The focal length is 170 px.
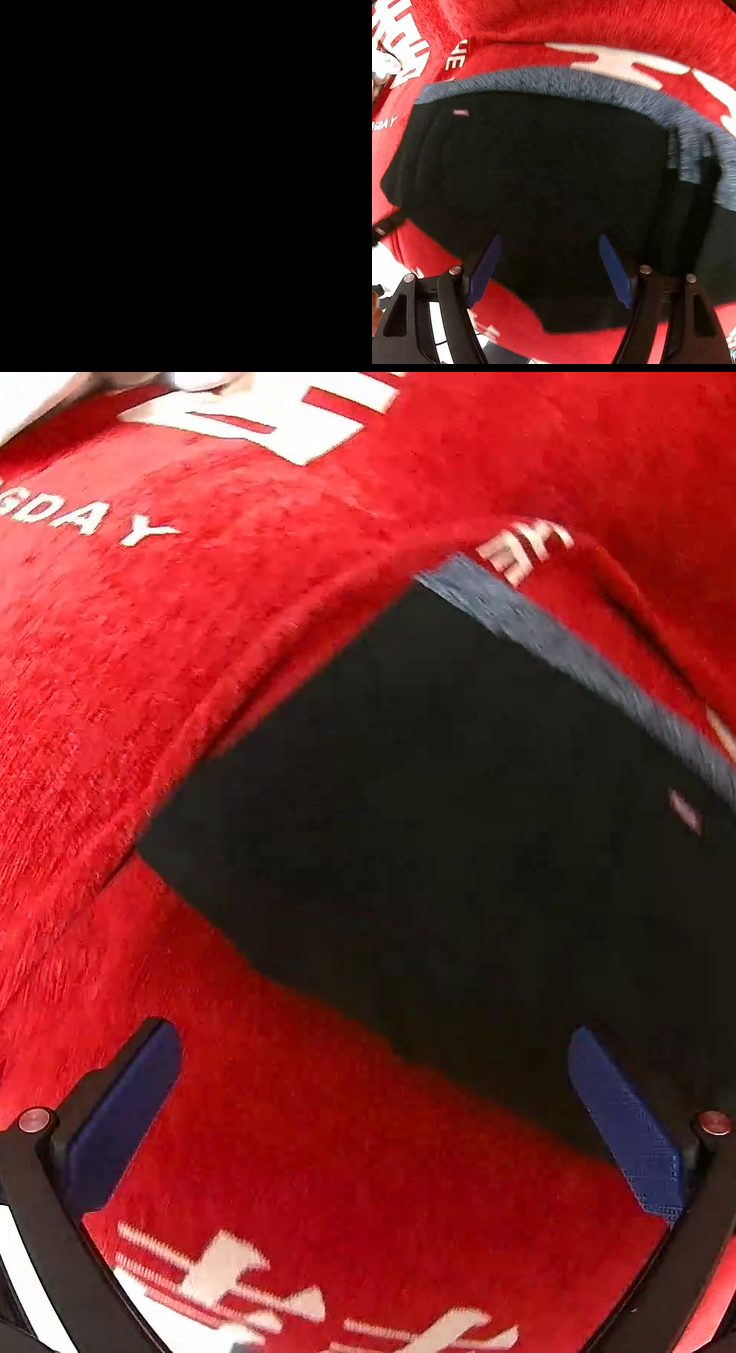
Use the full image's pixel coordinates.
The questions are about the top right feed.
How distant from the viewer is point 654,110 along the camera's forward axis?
0.361ft

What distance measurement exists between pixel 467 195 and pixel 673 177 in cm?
17.0

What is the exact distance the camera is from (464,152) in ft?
0.467

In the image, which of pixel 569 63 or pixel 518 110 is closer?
pixel 518 110

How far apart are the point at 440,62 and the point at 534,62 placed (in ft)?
0.758

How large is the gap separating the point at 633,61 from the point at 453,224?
0.267 meters

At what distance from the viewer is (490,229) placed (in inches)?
5.32

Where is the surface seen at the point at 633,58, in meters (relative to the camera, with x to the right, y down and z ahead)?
(0.097, -0.151, 0.152)

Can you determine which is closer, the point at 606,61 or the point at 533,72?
the point at 533,72

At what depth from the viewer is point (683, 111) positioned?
0.349ft

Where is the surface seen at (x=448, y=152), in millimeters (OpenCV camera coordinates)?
(-104, -30, 147)

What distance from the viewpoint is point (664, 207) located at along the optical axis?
0.349 feet

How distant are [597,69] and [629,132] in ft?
0.344

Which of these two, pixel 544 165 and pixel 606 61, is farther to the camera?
pixel 606 61

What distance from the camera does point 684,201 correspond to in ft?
0.325

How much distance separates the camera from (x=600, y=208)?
4.68 inches

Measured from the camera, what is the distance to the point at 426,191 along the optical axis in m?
0.151
